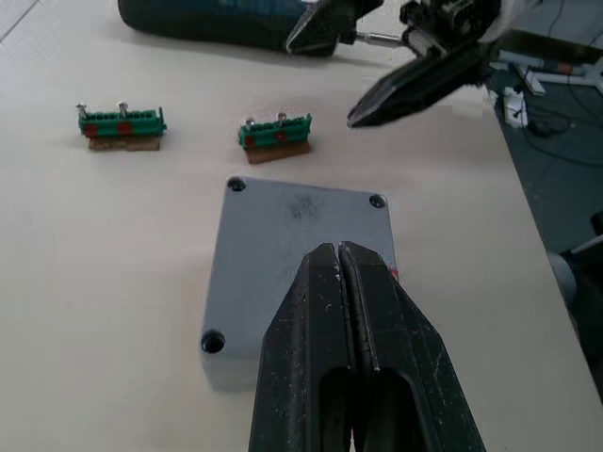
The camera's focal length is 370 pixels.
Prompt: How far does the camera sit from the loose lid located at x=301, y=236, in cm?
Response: 15.0 cm

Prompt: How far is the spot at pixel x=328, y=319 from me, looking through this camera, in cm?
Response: 6.4 cm

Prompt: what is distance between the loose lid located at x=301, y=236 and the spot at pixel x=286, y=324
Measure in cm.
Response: 8.5 cm

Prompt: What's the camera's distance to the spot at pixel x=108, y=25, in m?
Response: 0.296 m

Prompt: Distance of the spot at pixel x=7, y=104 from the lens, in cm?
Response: 23.6 cm

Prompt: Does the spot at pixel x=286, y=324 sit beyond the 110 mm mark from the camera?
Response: no

